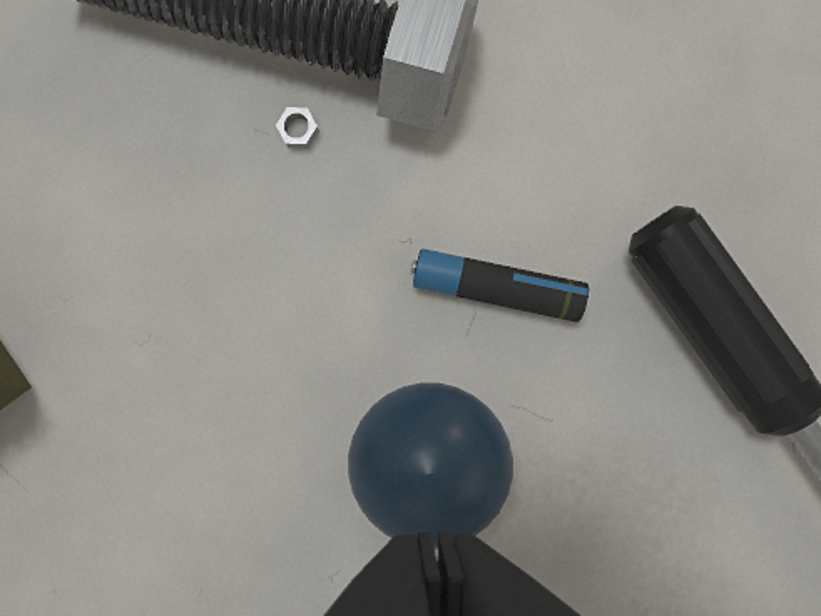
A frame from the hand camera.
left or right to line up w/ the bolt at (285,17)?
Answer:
left
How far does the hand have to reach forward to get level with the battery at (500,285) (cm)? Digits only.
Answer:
9
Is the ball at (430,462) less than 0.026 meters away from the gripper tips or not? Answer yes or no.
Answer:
no
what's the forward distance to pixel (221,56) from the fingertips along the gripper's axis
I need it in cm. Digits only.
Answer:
12
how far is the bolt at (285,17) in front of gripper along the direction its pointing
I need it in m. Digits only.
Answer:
0.10
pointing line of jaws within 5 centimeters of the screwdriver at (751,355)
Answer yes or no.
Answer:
no
